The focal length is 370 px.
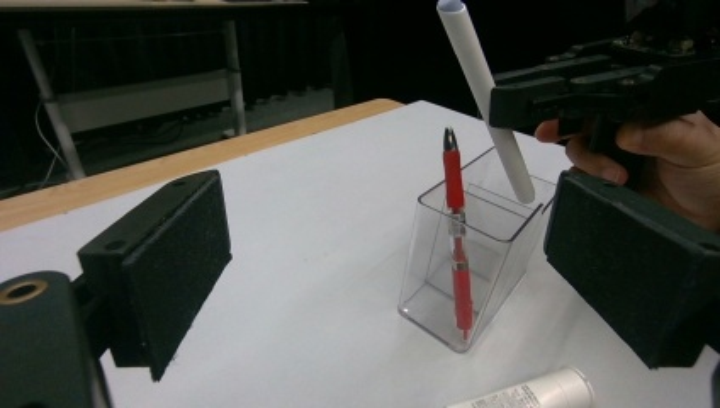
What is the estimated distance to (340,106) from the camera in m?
1.691

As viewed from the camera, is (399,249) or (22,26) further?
(22,26)

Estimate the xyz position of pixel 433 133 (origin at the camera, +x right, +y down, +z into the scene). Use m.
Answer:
(0.119, -0.114, 0.594)

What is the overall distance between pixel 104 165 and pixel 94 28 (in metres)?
0.602

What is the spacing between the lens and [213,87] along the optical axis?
6.050ft

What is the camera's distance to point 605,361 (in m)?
0.260

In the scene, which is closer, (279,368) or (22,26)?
(279,368)

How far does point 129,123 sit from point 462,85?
68.68 inches

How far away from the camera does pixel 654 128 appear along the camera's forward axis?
0.216 meters

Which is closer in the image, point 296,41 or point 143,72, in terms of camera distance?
point 143,72

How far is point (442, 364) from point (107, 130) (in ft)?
7.224

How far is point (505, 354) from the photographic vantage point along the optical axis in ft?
0.857

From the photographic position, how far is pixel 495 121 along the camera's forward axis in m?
0.210

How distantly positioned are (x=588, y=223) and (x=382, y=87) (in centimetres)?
144.9

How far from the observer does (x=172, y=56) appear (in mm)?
1886

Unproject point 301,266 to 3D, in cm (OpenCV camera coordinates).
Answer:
(-5.1, 5.4, 32.4)

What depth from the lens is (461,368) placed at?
25.0 cm

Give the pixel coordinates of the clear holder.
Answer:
(476,247)
